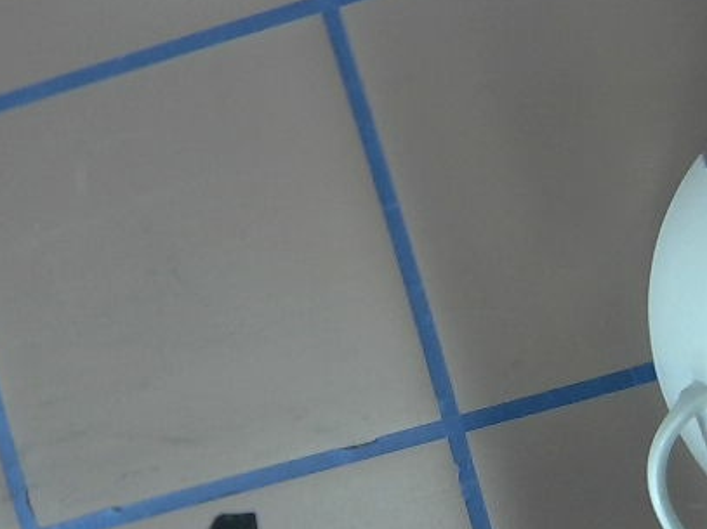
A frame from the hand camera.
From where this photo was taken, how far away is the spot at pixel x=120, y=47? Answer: 45.2 centimetres
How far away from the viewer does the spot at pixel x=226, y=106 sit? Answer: 44.2 centimetres
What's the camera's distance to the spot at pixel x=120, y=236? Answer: 45.3 centimetres
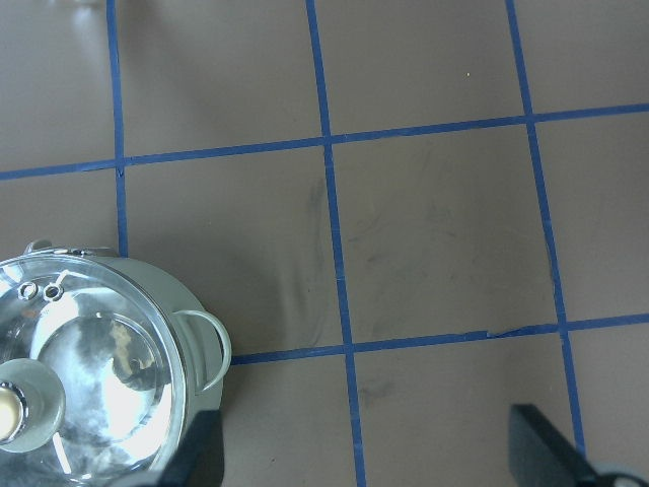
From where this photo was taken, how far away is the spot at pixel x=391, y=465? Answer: 50.4 centimetres
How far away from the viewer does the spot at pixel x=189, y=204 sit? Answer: 53.9 centimetres
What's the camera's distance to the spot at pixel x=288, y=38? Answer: 55.8 centimetres
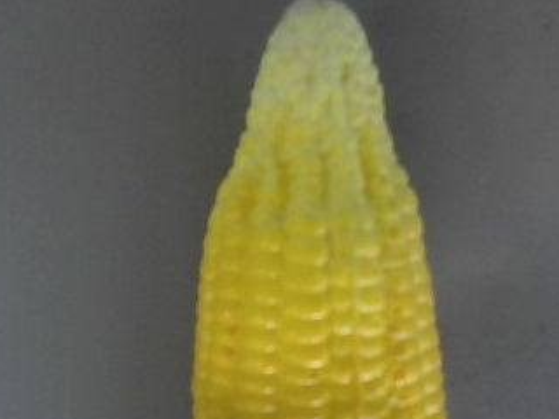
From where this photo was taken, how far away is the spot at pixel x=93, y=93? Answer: 16.4 centimetres
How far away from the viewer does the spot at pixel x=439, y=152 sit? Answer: 16.4 centimetres
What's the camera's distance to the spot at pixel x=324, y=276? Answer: 12.9 centimetres
